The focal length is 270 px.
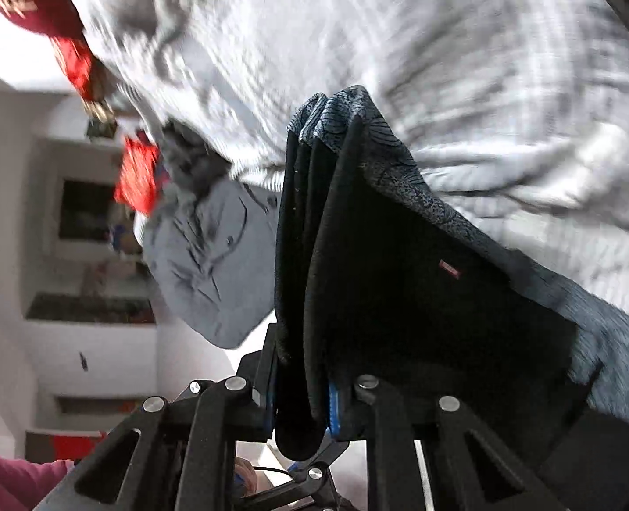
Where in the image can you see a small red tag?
(449, 268)

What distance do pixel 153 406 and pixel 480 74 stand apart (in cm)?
23.6

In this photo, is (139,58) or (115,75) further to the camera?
(115,75)

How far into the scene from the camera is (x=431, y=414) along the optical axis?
0.208 ft

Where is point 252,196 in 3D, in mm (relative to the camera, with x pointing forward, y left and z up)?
(561, 132, 126)

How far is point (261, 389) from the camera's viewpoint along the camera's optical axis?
0.074 m

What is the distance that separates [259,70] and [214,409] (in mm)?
306

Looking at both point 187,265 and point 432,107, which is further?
point 187,265

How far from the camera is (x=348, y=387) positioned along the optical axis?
0.077 m

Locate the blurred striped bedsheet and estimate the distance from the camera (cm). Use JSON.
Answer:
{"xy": [459, 52], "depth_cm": 11.9}

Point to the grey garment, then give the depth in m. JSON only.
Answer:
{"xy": [213, 262], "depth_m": 0.650}

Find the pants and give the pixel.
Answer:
(415, 289)

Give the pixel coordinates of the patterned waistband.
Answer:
(362, 126)

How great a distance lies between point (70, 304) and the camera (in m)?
2.390

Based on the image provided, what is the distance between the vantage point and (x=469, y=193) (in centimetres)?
24.0

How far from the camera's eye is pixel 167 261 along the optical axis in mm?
757

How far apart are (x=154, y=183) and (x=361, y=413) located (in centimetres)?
144.7

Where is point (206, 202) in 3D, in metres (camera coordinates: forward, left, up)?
(0.668, 0.284, 0.140)

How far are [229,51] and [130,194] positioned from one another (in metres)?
1.359

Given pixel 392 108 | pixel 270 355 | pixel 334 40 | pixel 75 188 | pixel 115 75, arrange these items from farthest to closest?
pixel 75 188 > pixel 115 75 > pixel 392 108 > pixel 334 40 > pixel 270 355

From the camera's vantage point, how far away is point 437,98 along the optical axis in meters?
0.164

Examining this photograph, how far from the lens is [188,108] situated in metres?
0.431
